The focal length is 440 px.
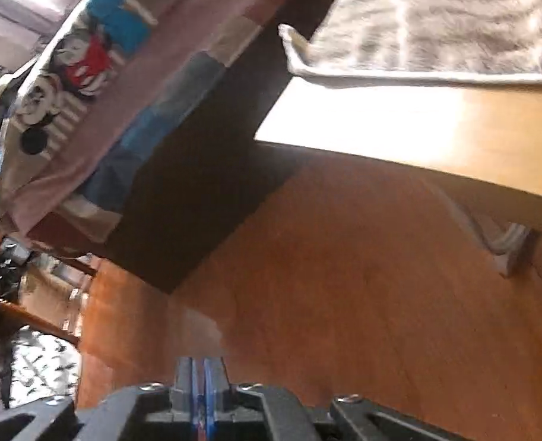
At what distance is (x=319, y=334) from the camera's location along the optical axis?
0.58 metres

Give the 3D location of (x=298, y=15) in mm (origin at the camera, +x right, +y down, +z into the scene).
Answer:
(57, -346, 695)

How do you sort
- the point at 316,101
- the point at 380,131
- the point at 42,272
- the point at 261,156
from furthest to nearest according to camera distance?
the point at 42,272
the point at 261,156
the point at 316,101
the point at 380,131

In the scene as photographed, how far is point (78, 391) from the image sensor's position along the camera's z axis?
3.453 ft

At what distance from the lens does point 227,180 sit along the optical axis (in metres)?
0.84

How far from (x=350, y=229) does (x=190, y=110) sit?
13.44 inches

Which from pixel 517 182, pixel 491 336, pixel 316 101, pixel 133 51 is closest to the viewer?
pixel 517 182

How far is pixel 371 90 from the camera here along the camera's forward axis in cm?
20.7

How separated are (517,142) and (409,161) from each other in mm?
46

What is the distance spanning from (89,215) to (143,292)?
1.128ft

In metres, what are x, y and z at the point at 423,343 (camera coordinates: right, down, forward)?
(0.174, 0.131, 0.461)

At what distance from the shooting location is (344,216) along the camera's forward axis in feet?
2.25

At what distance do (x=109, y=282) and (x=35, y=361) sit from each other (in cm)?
35.7

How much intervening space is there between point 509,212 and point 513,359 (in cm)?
31.2

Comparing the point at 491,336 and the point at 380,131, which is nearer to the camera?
the point at 380,131

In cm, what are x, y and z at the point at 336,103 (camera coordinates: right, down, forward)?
(3.6, -6.1, 22.6)

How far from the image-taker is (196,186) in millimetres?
838

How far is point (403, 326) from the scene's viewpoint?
49.3 centimetres

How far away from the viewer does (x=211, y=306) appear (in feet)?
2.66

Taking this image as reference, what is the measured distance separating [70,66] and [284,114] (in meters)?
0.61

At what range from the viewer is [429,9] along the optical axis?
0.19 meters

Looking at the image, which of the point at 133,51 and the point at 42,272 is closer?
the point at 133,51

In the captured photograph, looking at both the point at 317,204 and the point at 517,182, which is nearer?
the point at 517,182
